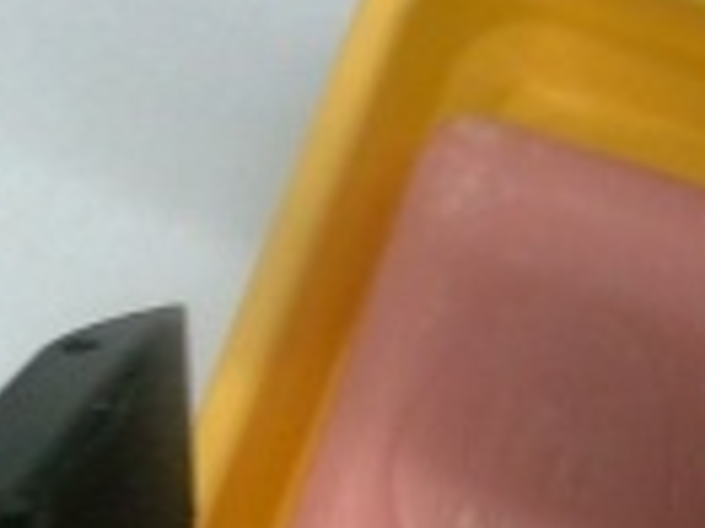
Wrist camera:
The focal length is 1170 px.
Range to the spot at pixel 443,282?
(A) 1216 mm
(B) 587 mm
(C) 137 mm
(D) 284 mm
C
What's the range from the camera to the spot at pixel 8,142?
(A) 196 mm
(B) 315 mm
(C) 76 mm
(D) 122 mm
A
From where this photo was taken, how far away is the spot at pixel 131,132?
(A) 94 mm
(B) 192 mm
B
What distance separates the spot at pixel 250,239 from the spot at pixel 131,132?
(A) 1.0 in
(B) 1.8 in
A
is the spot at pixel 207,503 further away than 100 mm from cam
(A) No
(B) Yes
B
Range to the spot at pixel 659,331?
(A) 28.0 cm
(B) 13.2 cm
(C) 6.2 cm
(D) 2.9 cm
B
